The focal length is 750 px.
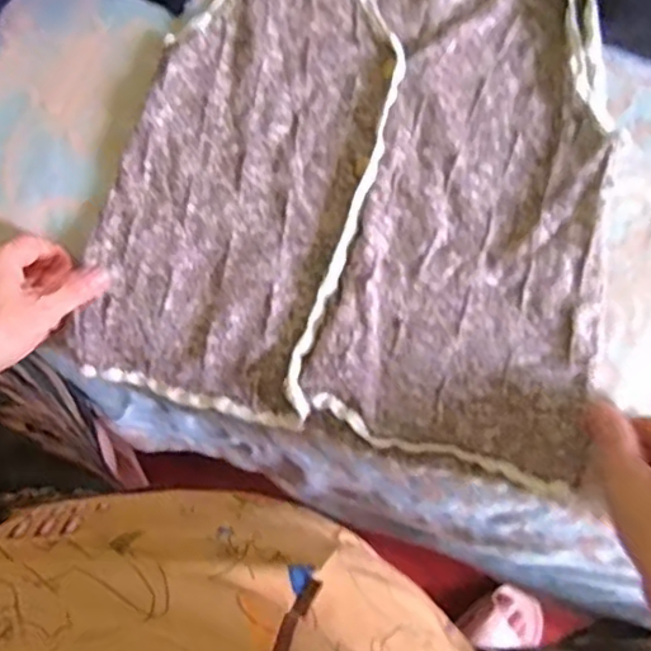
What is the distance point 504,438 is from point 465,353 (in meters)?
0.064

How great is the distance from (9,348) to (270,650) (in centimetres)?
28.6

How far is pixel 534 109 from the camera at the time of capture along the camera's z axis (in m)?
0.572

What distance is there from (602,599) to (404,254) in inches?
14.09

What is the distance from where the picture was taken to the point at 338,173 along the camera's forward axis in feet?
1.817

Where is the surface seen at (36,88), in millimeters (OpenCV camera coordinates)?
(-226, -185, 576)

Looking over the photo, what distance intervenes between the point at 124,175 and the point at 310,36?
0.594ft

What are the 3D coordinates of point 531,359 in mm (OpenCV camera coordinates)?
(141, 24, 523)

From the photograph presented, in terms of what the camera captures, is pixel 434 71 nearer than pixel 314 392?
No

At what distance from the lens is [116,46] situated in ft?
1.927

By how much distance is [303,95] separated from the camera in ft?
1.871

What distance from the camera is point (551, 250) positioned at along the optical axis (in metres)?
0.534

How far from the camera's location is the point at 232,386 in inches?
21.38

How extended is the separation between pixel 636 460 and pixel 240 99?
1.217 ft

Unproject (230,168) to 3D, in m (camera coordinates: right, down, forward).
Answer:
(-0.071, -0.117, 0.554)

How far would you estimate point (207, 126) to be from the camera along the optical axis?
0.560 meters

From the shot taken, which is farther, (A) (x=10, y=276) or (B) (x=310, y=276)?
(B) (x=310, y=276)

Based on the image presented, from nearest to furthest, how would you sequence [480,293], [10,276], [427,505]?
[10,276], [480,293], [427,505]

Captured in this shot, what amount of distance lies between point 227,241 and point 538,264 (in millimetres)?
222

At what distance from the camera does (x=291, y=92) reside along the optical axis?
56.9 centimetres

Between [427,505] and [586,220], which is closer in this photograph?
[586,220]

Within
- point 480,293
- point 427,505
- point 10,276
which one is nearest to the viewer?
point 10,276

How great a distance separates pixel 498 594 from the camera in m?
1.046
